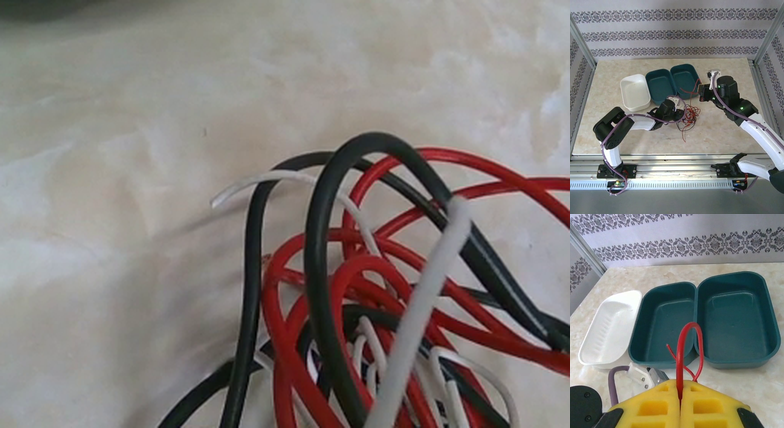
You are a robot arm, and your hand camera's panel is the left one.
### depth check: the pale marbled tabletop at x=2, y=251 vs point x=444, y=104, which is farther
Point x=444, y=104 is deeper.

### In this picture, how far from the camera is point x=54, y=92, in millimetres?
142 millimetres or so.

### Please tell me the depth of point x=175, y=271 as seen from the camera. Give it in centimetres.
Close to 13.9 centimetres.

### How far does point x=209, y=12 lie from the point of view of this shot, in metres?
Estimated at 0.174 metres.

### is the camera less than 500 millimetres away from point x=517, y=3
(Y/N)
Y

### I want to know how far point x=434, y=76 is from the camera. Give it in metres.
Depth: 0.212 metres.

